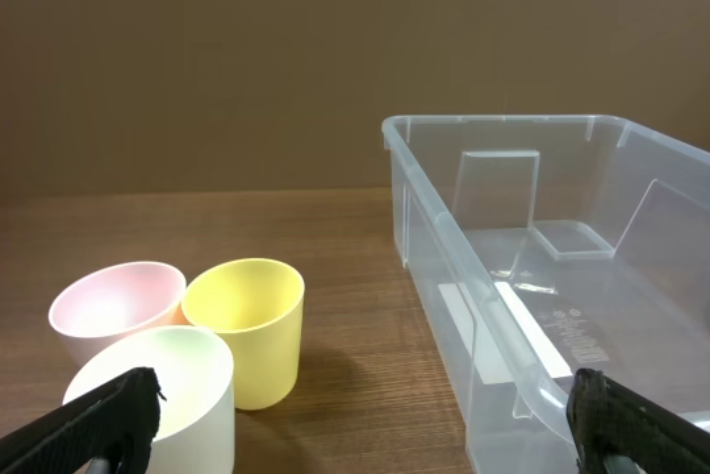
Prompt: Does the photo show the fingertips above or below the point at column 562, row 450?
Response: Above.

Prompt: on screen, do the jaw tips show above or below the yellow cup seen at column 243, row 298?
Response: Below.

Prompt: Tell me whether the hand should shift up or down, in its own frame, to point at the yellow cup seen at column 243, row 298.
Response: Down.

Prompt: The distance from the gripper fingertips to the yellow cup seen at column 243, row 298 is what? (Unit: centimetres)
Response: About 23.6 cm.

